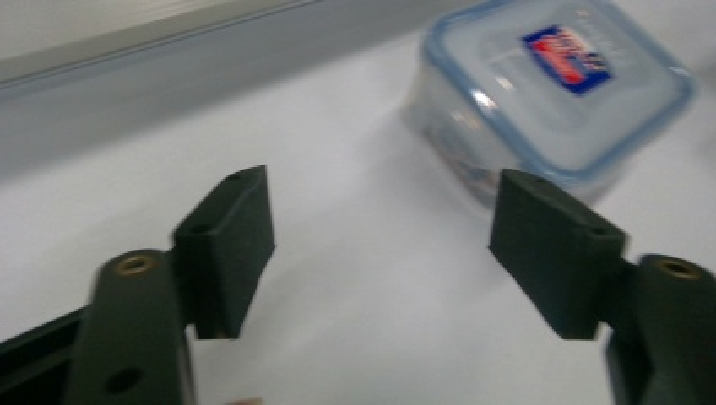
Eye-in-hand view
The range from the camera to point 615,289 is 74mm.
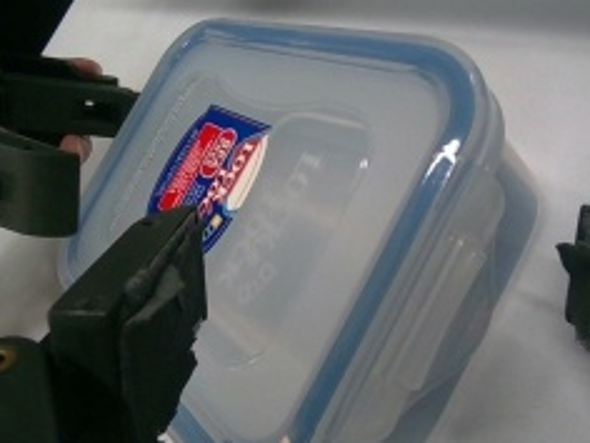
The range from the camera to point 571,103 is 131mm.
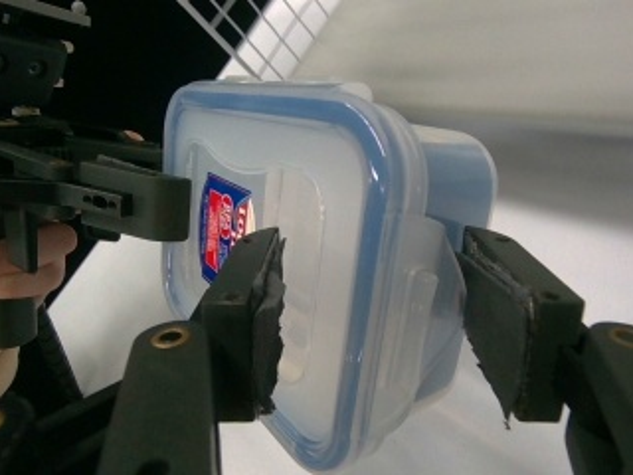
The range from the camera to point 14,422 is 52mm.
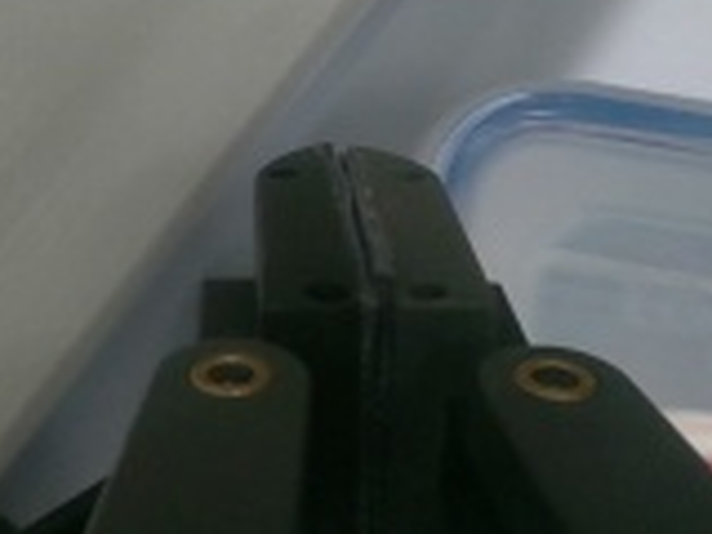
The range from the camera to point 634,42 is 206mm.
